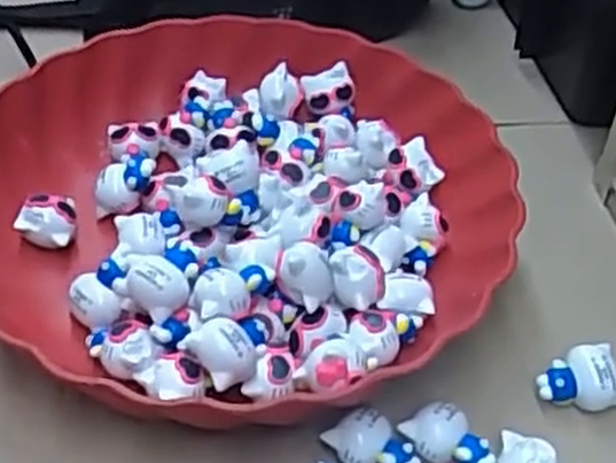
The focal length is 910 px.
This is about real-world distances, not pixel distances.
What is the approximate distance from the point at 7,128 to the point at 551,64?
31.3 cm

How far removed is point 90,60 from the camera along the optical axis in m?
0.47

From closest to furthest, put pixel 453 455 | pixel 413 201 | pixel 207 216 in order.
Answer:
pixel 453 455
pixel 207 216
pixel 413 201

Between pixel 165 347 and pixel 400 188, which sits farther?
pixel 400 188

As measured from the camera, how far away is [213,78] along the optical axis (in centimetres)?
48.2

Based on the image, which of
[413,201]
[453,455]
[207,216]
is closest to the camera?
[453,455]

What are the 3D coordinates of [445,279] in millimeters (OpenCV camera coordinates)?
(62, 22, 411)

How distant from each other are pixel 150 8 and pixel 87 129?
0.08 meters

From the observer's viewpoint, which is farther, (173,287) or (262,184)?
(262,184)

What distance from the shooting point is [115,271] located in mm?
380

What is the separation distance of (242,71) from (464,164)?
127 mm

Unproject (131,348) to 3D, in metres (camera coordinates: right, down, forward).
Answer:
(-0.069, 0.046, 0.354)

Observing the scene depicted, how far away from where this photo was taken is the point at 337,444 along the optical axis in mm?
339

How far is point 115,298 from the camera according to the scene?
1.241ft

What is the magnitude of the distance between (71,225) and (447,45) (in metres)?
0.28

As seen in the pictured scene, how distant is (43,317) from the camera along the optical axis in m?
0.39

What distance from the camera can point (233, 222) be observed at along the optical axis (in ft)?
1.31

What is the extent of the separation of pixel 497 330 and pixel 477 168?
9.1 centimetres

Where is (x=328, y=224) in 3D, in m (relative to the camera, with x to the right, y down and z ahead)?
(0.009, -0.003, 0.396)

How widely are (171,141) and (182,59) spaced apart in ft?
0.17

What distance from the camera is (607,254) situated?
0.55 metres

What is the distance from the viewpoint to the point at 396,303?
1.261 ft
